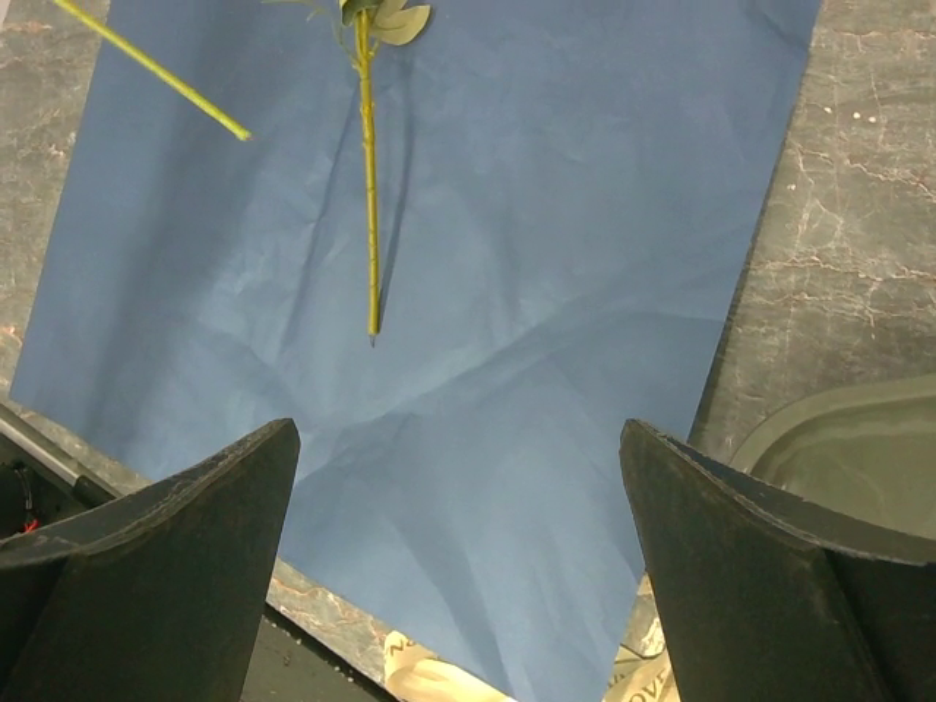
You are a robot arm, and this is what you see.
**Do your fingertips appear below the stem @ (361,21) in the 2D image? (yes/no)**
yes

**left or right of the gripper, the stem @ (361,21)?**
left

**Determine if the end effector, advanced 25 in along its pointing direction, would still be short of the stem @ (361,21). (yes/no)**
no

